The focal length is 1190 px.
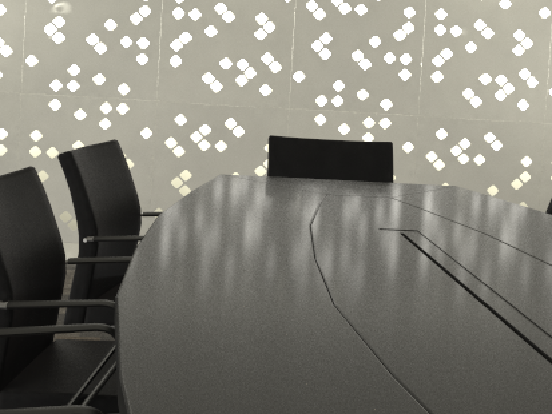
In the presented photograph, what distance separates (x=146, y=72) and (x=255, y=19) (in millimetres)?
573

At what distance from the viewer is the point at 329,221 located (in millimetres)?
2792

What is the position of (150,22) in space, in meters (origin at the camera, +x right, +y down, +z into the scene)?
(-0.56, -0.82, 5.22)

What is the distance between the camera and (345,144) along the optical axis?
3.91 m

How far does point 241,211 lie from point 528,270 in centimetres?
79

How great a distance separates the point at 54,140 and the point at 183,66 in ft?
2.18

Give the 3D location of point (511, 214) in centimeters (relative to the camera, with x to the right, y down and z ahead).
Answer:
(61, 2, 309)

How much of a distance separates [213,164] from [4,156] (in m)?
0.92

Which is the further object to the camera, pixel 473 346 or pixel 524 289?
pixel 524 289

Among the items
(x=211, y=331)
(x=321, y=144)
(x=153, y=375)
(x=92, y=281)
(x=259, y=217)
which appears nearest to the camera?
(x=153, y=375)

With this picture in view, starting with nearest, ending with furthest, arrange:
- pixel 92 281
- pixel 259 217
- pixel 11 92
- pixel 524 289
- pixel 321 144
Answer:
pixel 524 289, pixel 259 217, pixel 92 281, pixel 321 144, pixel 11 92

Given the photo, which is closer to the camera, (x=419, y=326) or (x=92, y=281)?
(x=419, y=326)

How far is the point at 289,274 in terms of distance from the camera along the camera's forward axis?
214 centimetres

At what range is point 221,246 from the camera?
7.80ft

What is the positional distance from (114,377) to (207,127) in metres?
3.14

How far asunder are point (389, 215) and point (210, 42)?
2506 millimetres

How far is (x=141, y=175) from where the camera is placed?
209 inches

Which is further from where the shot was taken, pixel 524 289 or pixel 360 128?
pixel 360 128

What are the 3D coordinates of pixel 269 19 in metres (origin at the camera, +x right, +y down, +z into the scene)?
(-0.03, -0.84, 5.27)

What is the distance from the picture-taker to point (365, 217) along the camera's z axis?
2.89m

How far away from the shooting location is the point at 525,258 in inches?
96.8

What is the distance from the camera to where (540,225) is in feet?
9.64

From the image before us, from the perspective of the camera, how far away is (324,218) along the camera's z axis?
111 inches
